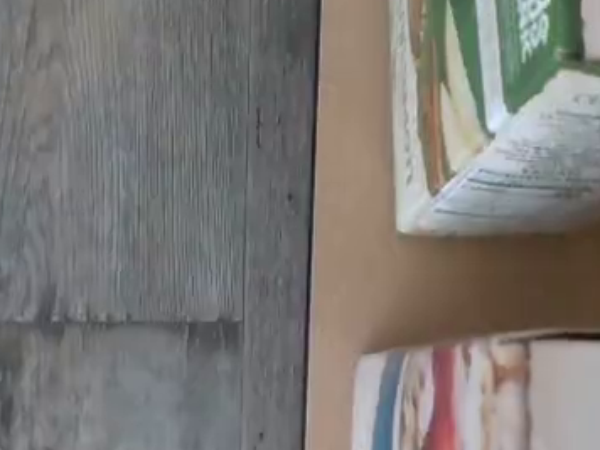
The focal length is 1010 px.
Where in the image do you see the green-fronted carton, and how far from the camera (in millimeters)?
[599,7], 159 millimeters

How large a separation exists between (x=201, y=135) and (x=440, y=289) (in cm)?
14.3

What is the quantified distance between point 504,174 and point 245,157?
0.710ft

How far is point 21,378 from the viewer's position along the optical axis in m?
0.43

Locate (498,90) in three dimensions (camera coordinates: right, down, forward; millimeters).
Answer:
(38, -26, 195)

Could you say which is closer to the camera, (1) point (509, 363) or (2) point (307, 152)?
(1) point (509, 363)

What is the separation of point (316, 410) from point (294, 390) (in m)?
0.08

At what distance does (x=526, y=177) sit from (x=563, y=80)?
0.08 metres

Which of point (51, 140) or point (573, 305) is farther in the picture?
point (51, 140)

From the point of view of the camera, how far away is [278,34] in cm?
45.3

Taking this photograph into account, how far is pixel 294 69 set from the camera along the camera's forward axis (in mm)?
450

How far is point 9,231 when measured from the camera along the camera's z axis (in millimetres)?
438

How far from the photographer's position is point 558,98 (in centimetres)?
17.5

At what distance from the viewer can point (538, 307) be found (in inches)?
13.93

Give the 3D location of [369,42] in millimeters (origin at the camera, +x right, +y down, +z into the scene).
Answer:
(25, -66, 368)

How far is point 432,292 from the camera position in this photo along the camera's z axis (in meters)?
0.35

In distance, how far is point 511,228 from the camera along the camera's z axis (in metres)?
0.33

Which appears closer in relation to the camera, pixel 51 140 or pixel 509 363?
pixel 509 363
